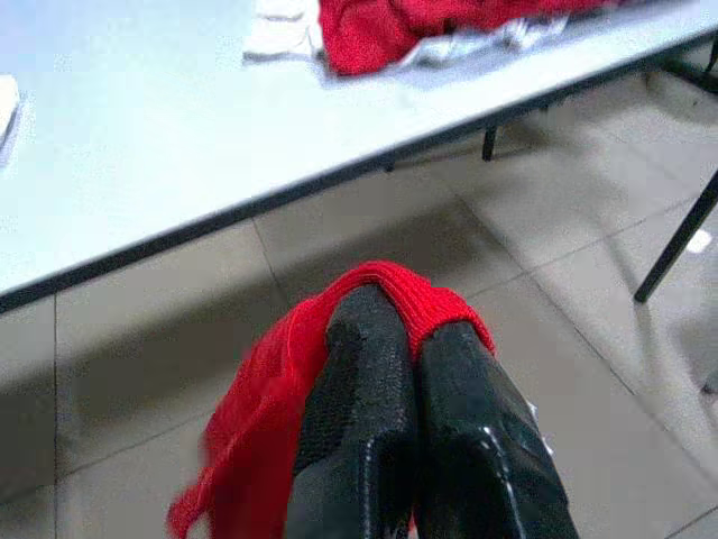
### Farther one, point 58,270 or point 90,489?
point 90,489

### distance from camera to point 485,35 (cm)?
34.5

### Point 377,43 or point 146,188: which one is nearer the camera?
point 146,188

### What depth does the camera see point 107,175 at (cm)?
29.8

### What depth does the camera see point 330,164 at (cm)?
28.6

